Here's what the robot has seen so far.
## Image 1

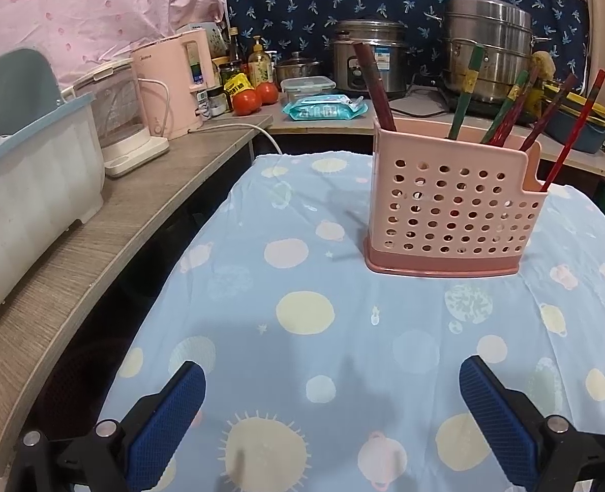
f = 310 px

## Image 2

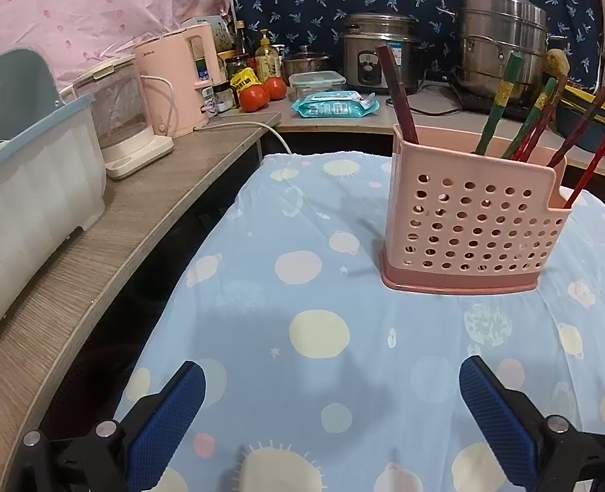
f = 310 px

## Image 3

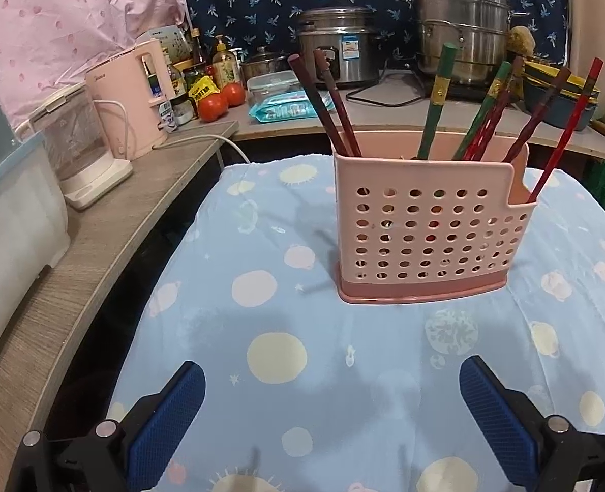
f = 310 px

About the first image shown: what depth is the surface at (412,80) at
1078 millimeters from the camera.
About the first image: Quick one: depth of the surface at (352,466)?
Looks like 173 millimeters.
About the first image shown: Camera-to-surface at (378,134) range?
It's roughly 243 millimeters from the lens.
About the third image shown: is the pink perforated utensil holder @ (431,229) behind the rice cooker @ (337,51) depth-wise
no
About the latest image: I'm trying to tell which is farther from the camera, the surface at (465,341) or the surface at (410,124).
The more distant is the surface at (410,124).
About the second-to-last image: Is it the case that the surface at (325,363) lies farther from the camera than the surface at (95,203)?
no
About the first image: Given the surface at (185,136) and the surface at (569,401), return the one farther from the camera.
My answer is the surface at (185,136).
